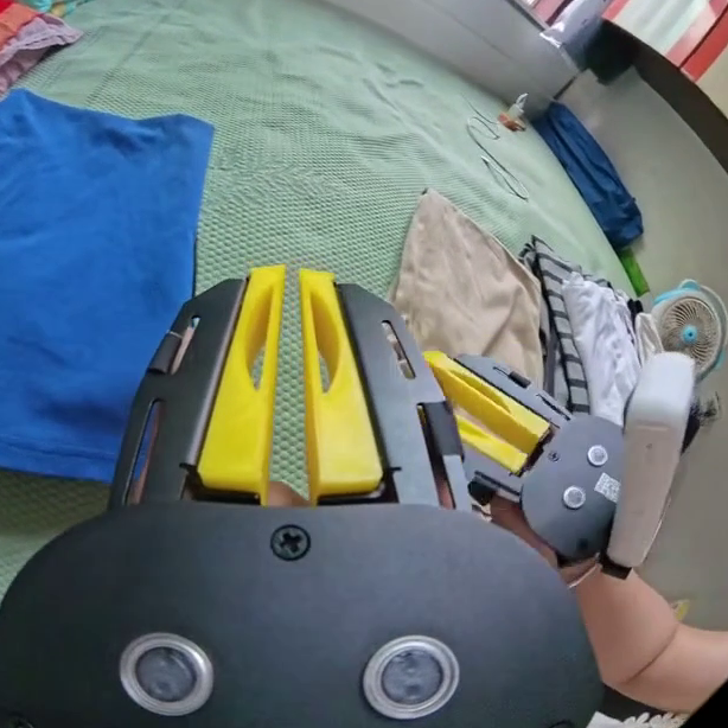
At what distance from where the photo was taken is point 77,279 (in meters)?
0.171

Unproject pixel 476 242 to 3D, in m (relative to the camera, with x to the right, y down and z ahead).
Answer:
(0.195, -0.194, 0.527)

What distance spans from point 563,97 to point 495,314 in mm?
1946

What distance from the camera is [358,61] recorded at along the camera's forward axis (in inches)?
25.54

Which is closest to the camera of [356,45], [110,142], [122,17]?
[110,142]

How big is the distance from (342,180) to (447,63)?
1464 mm

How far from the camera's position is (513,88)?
1.320 meters

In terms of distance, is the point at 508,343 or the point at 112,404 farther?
the point at 508,343

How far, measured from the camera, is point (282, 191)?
343 mm

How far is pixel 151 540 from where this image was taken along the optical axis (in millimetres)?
48

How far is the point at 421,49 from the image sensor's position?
1.073 m

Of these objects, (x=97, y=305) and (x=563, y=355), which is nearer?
(x=97, y=305)

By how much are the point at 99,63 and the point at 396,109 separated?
622 mm

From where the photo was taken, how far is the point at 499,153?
87.2 cm

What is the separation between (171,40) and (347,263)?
0.557 meters

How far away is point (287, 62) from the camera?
0.469m

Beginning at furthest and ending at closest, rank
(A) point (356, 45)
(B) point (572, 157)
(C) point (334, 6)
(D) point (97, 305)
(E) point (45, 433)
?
(B) point (572, 157)
(C) point (334, 6)
(A) point (356, 45)
(D) point (97, 305)
(E) point (45, 433)

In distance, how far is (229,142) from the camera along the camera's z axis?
33.1 cm

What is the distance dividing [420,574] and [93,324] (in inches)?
8.99

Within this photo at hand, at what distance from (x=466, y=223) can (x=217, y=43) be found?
596 millimetres

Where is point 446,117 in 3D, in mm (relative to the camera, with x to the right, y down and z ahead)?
(271, -675, 774)

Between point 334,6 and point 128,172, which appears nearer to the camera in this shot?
point 128,172

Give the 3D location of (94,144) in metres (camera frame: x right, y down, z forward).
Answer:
(-0.261, -0.207, 0.203)
